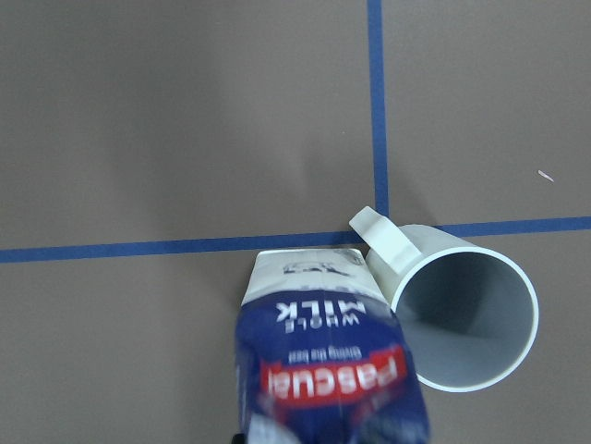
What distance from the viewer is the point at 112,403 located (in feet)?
1.109

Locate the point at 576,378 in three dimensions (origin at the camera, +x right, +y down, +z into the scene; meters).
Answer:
(0.227, 0.124, 0.345)

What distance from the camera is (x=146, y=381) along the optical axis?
336 mm

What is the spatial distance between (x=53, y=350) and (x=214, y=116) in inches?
8.58

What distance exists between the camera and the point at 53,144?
306 millimetres

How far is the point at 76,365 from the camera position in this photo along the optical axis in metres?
0.333

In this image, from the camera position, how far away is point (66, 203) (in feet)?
1.026

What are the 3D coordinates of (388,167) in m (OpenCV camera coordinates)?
(0.068, -0.041, 0.315)

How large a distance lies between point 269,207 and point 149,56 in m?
0.134

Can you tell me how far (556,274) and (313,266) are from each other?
0.207m

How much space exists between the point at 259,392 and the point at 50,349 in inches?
9.44

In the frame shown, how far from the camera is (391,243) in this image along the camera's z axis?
9.25 inches

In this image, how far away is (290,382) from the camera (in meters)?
0.166

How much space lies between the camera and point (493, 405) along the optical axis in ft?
1.137

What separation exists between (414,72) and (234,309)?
218mm

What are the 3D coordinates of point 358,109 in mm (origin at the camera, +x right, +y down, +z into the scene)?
(45, -82, 308)

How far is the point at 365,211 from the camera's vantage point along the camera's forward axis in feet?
0.977

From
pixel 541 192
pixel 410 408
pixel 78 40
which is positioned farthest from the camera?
pixel 541 192

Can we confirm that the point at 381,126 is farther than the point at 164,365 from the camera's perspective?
No

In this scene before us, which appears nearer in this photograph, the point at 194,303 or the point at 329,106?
the point at 329,106

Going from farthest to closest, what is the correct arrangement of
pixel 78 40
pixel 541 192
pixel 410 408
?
pixel 541 192 > pixel 78 40 > pixel 410 408

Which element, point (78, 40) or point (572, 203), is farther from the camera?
point (572, 203)

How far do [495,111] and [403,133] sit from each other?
0.069m
